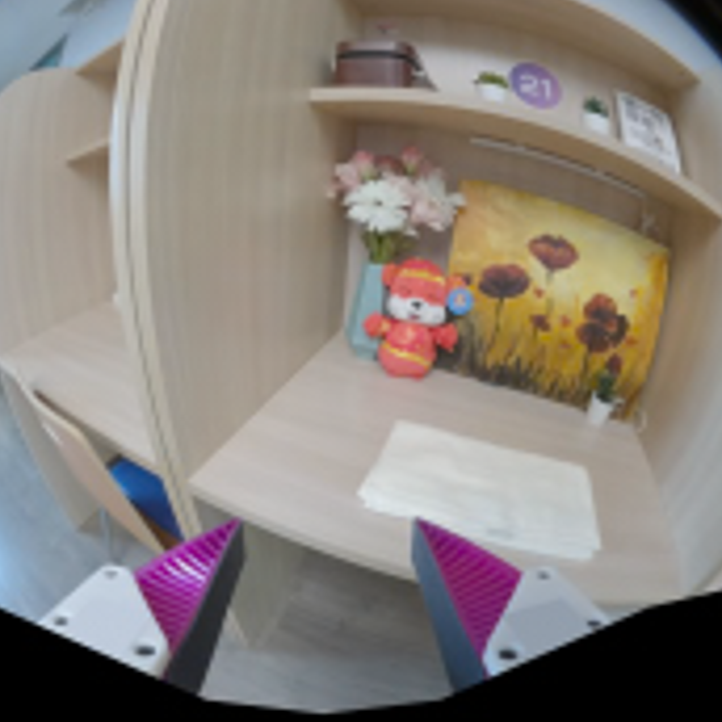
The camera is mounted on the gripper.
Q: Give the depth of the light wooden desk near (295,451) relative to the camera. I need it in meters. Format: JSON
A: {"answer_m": 0.497}
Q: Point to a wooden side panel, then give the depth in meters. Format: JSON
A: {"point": [199, 165], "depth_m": 0.314}
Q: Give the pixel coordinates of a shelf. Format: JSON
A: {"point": [526, 123]}
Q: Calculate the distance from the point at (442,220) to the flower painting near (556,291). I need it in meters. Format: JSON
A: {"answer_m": 0.260}
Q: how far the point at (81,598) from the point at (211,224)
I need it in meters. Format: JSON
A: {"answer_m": 0.382}
